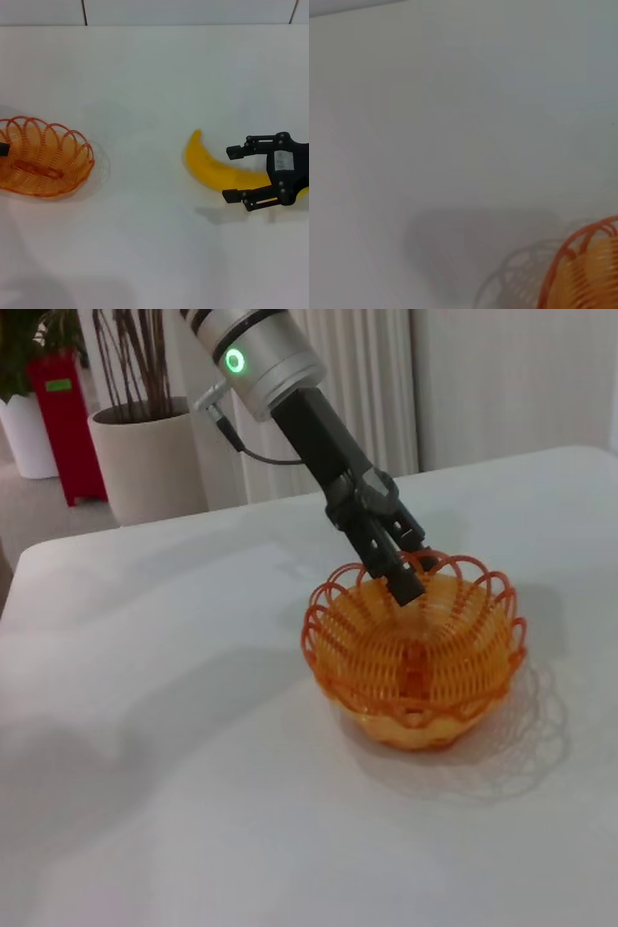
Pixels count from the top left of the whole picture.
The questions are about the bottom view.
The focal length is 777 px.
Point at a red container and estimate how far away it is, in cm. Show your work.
Position in the image: (63, 417)
Edge pixels: (49, 354), (81, 500)
Apparent size = √((81 − 49)² + (500 − 354)²) = 149 px
True size ≈ 51.5 cm
Distance = focal length × true size ÷ apparent size = 777 × 51.5 ÷ 149 = 268.6 cm
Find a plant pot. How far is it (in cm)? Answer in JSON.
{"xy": [158, 464], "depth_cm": 186.4}
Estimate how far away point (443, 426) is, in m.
1.776
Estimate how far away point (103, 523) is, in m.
2.621
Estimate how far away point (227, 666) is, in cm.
50.3
